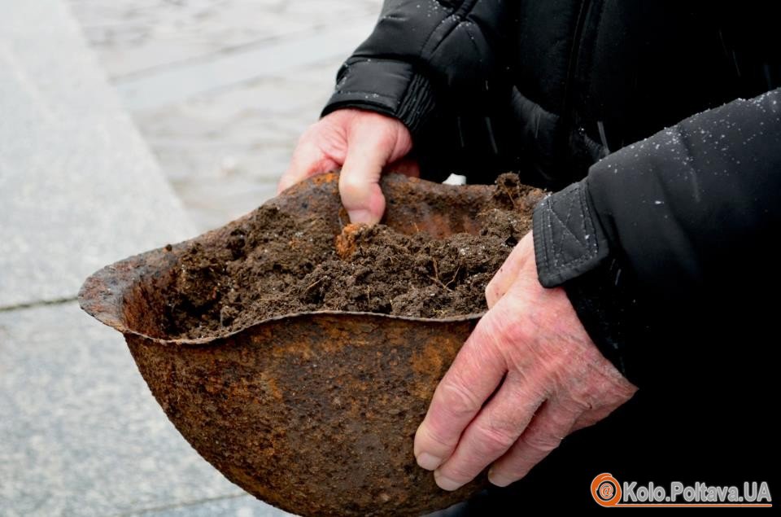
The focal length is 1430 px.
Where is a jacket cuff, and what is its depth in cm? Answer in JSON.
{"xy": [586, 270], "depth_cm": 77.3}
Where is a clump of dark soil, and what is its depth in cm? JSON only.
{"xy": [340, 269], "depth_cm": 89.1}
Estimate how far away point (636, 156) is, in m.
0.78
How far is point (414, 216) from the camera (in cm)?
104.0
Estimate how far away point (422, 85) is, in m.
1.06
